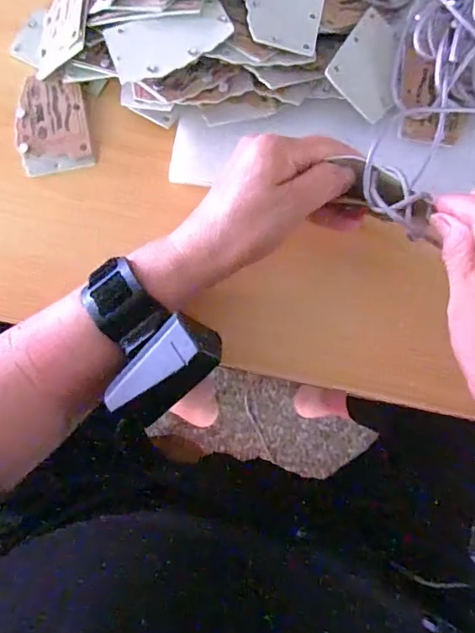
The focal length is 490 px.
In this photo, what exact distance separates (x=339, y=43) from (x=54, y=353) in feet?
0.943

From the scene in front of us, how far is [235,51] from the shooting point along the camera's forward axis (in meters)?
0.322

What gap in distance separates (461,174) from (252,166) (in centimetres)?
16.6

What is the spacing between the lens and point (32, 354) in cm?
28.4

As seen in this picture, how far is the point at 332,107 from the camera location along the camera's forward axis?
1.143ft

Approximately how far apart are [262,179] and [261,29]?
0.137m

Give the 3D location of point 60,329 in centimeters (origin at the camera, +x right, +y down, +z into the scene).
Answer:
(-10.4, 0.7, 28.4)

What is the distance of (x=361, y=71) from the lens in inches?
13.52

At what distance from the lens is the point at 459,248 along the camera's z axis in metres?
0.261

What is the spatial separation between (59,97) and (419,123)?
27.1cm

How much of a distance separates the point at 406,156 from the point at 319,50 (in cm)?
9.8

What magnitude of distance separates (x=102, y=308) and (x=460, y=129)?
0.912 ft

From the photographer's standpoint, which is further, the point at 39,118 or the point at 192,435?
the point at 192,435

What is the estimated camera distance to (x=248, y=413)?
1021 mm

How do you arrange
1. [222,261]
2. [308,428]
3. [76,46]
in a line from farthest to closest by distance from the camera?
[308,428] > [76,46] > [222,261]

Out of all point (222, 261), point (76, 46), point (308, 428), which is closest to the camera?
point (222, 261)

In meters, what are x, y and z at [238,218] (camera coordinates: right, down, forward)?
(0.000, -0.055, 0.271)

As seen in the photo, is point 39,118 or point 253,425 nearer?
point 39,118

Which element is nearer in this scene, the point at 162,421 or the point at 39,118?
the point at 39,118

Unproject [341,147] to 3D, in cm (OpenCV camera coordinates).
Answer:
(6.2, -10.1, 28.8)

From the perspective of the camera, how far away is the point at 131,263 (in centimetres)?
28.4

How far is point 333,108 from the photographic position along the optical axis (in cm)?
34.8

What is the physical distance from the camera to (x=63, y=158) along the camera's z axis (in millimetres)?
357
